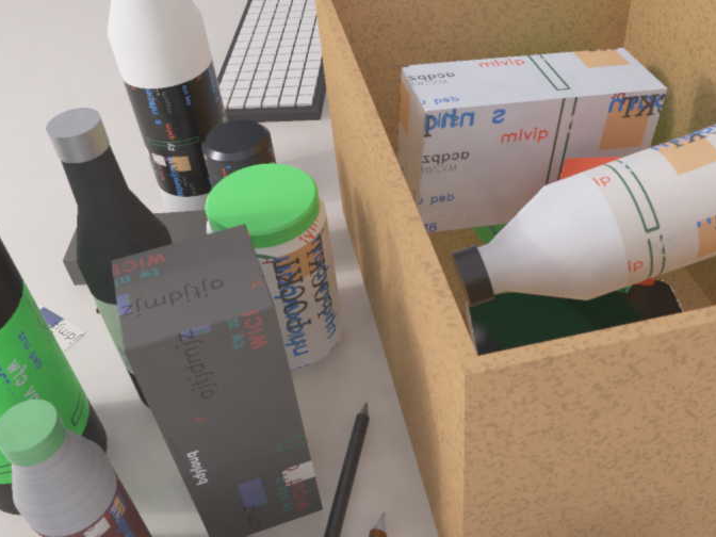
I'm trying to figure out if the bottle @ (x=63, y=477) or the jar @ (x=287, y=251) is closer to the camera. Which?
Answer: The bottle
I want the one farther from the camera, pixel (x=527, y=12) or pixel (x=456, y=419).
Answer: Pixel (x=527, y=12)
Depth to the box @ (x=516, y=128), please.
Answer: About 18.5 inches
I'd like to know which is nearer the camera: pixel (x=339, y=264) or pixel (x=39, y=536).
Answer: Pixel (x=39, y=536)
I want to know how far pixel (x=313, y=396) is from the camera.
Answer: About 22.0 inches
